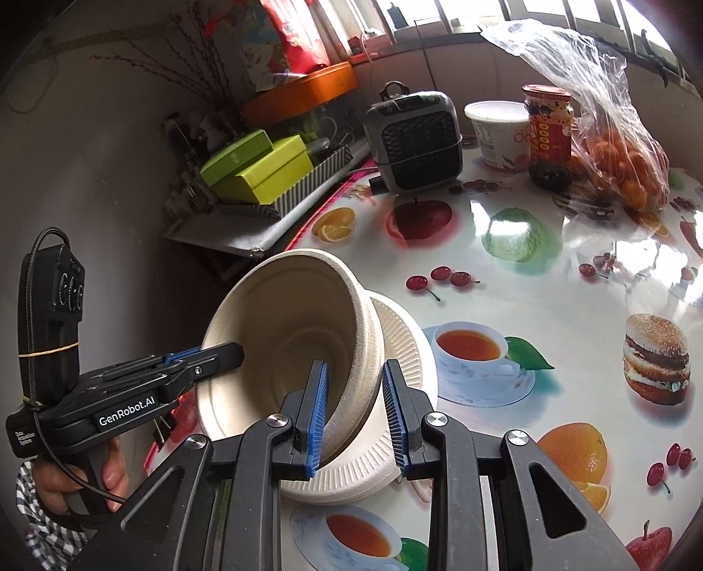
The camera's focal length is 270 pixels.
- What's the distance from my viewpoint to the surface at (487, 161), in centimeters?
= 33.6
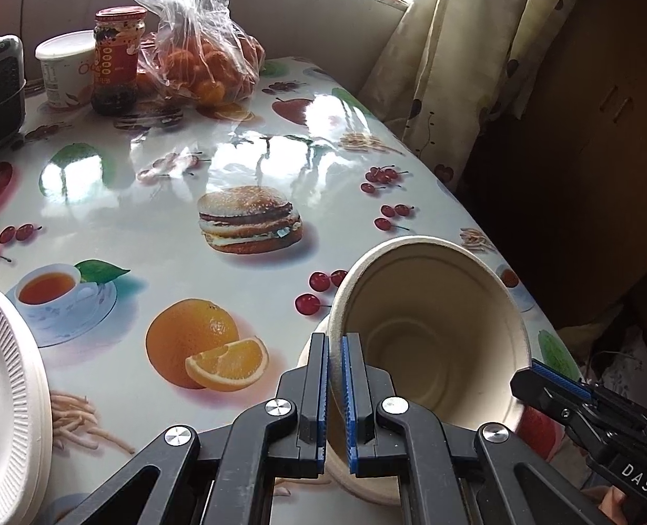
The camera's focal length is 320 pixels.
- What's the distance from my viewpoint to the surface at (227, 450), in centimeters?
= 6.3
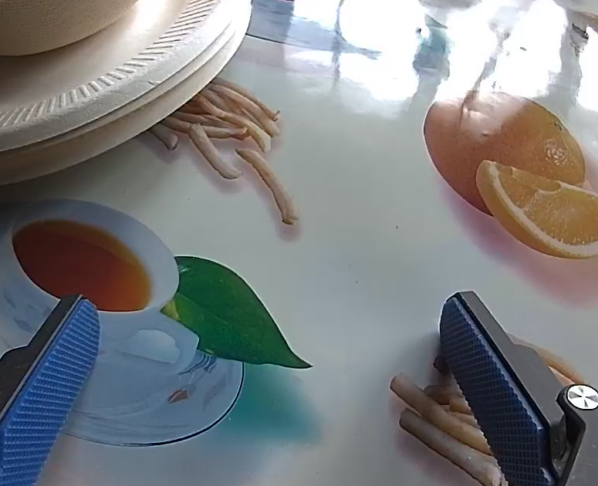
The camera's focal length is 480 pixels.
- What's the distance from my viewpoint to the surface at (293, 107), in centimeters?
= 16.4
